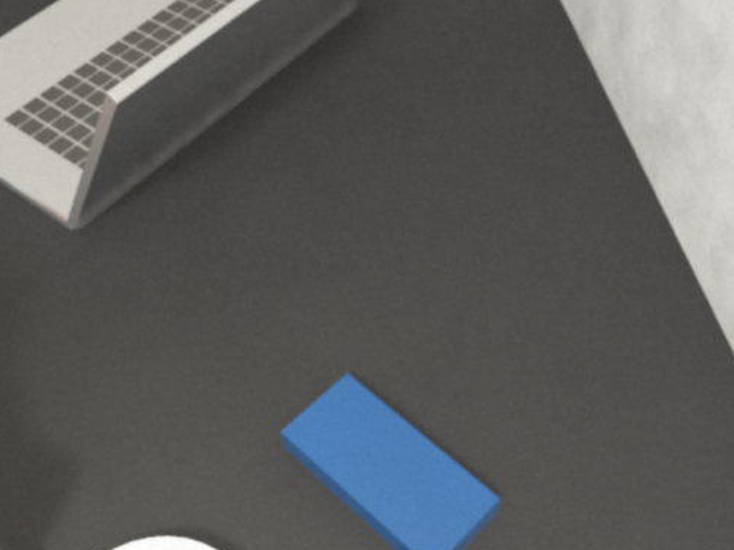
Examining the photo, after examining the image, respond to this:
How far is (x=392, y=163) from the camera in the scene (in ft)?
2.283

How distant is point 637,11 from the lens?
2.148 ft

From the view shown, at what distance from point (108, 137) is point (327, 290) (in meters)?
0.188

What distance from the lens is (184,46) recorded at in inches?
19.36

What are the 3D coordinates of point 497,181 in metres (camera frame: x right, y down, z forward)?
(0.101, -0.072, 0.679)

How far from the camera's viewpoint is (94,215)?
0.667m

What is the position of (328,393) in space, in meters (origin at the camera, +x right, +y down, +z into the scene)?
(-0.024, 0.073, 0.541)

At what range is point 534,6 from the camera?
0.818 m

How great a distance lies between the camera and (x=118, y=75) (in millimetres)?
759

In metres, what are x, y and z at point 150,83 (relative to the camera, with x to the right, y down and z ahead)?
(-0.120, -0.107, 0.486)

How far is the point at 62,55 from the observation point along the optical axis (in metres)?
0.782

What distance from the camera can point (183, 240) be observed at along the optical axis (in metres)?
0.653

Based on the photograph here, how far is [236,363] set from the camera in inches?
22.92
